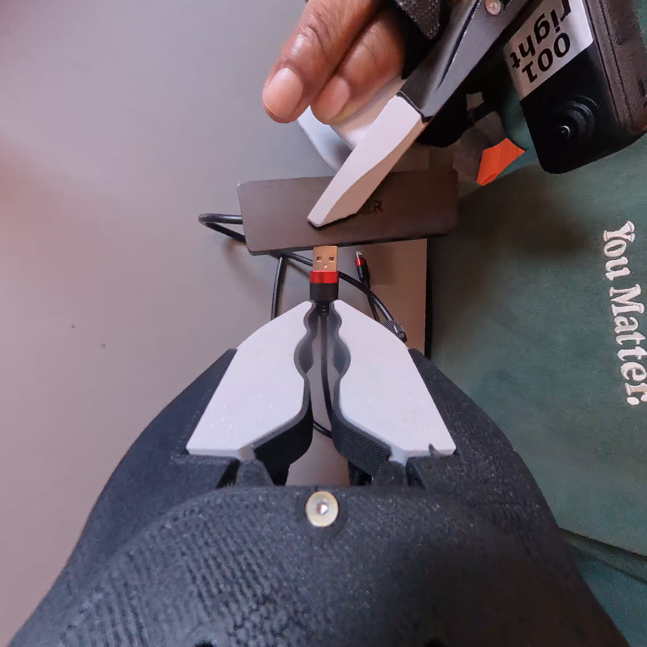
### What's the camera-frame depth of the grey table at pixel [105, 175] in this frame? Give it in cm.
13.6

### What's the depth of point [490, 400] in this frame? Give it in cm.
24.3

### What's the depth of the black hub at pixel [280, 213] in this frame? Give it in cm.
12.4

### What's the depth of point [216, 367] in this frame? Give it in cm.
8.7

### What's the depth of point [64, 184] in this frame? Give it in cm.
12.8

